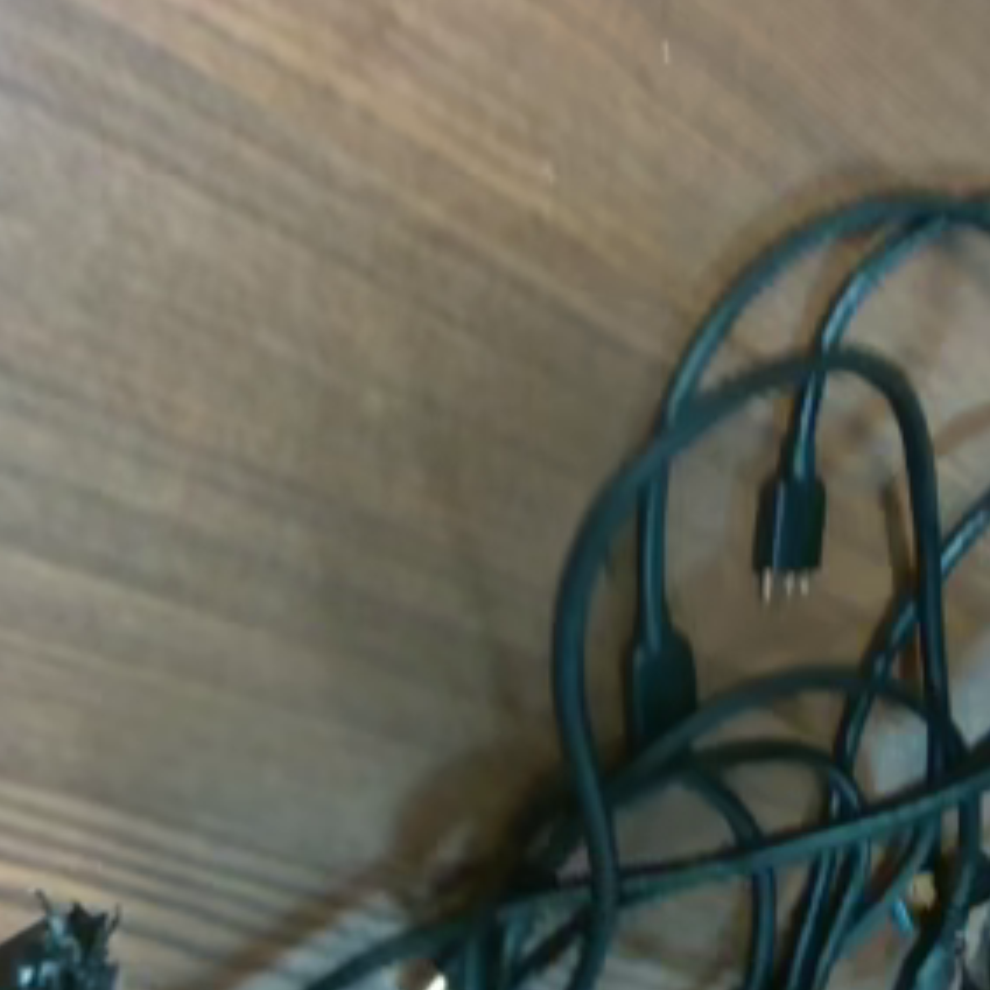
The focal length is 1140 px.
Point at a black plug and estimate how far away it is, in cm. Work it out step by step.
Position in the image: (795, 498)
Opposite edges: (782, 591), (796, 477)
Size in pixels = √((796 − 782)² + (591 − 477)²) = 115 px
Physical size ≈ 2.7 cm
Distance = focal length × physical size / size in pixels = 1140 × 2.7 / 115 = 26.8 cm
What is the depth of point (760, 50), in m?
0.221
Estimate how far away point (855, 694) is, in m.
0.277
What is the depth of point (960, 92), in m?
0.245
